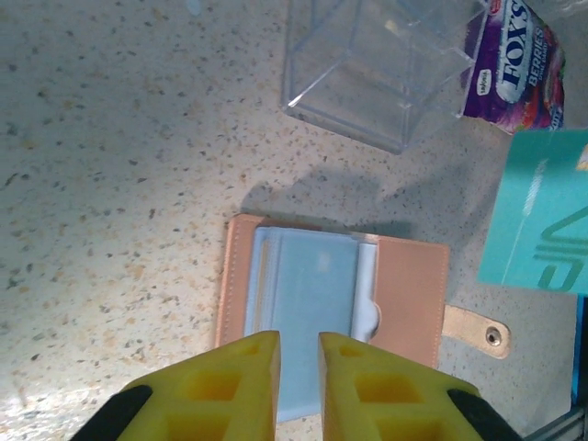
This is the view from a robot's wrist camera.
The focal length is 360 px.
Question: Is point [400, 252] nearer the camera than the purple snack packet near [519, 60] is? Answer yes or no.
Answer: Yes.

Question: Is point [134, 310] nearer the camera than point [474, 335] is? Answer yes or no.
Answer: Yes.

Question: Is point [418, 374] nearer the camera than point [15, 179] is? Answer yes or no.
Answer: Yes.

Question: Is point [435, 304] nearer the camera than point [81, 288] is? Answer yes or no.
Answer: No.

